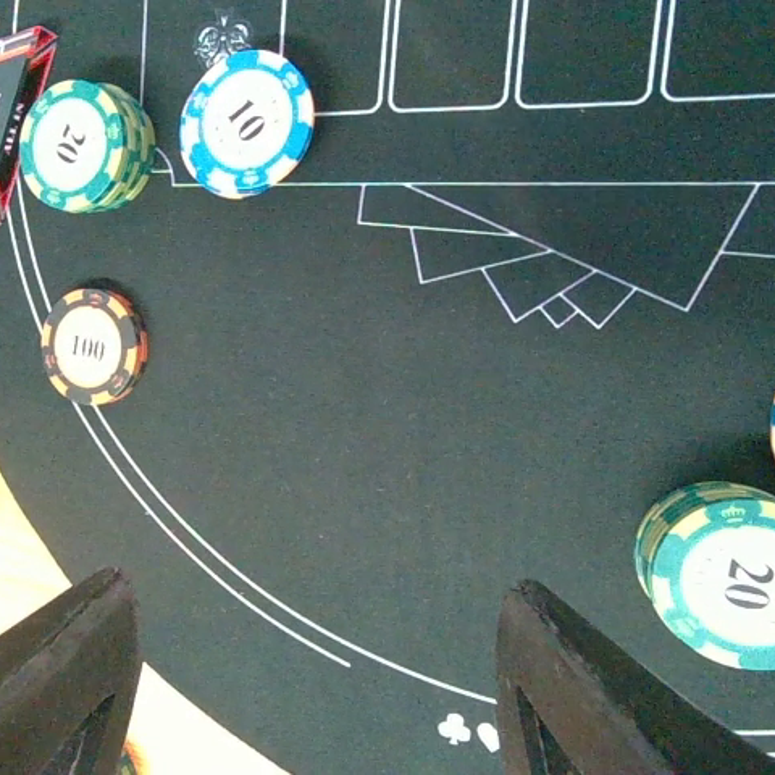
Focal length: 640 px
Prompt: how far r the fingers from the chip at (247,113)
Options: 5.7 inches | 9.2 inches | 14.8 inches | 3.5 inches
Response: 5.7 inches

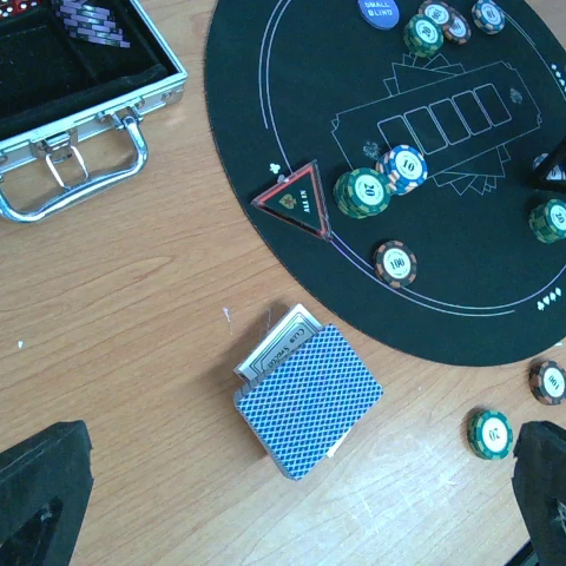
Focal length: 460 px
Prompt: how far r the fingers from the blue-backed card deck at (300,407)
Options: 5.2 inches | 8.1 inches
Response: 8.1 inches

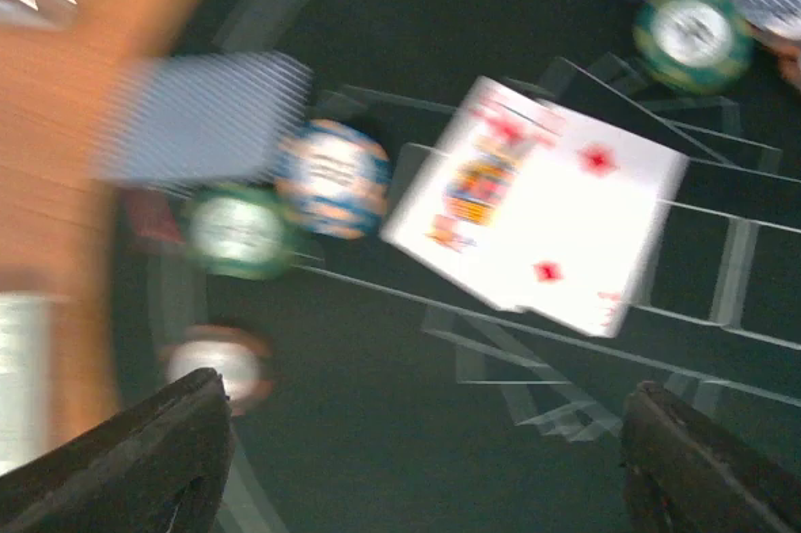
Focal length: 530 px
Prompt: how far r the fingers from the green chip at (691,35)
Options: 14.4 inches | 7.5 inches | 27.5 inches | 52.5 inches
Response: 7.5 inches

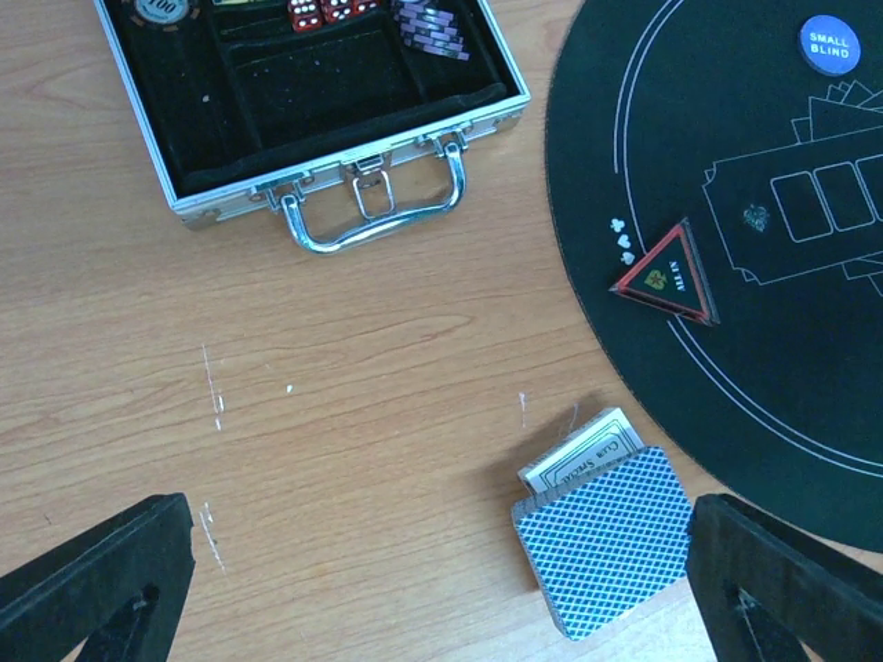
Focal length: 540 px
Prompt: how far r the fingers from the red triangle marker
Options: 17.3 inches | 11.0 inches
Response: 11.0 inches

